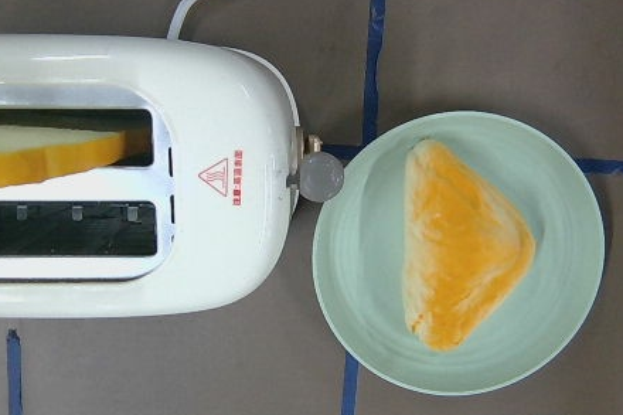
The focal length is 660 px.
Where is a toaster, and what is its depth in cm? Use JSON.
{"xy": [173, 230], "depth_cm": 30.5}
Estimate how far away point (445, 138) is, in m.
0.437
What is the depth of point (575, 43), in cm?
44.1
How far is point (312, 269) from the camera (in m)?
0.468
